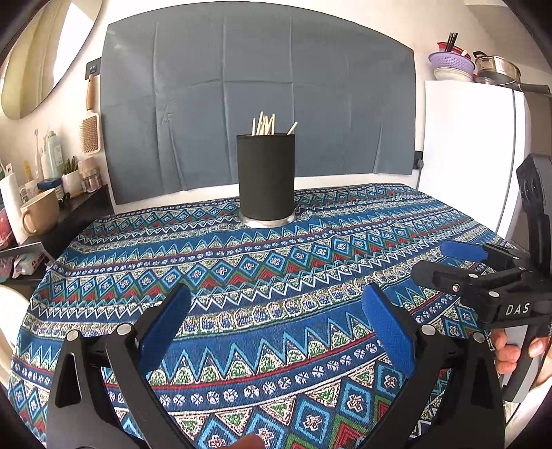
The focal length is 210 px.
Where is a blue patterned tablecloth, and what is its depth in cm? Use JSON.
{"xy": [276, 276], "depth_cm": 26.5}
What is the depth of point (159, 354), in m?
0.066
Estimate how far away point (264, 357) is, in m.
0.162
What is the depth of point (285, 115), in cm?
56.9
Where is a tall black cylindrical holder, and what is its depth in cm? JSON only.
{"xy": [266, 178], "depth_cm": 35.5}
